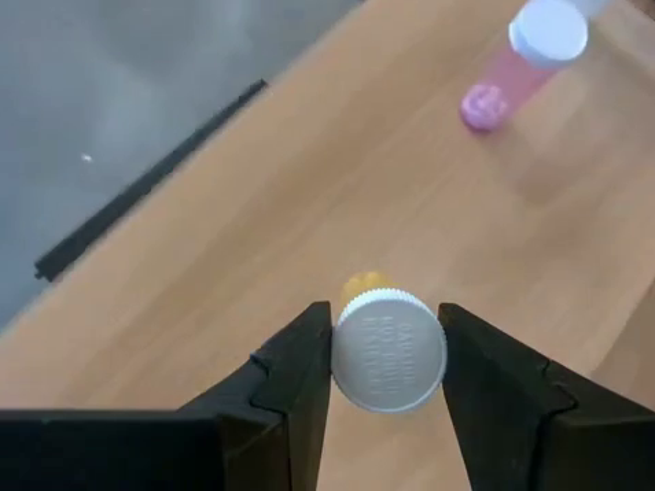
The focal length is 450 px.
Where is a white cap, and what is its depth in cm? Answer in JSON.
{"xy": [390, 342], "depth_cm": 9.5}
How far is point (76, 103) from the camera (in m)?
1.065
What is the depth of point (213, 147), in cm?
19.1
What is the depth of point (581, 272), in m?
0.199
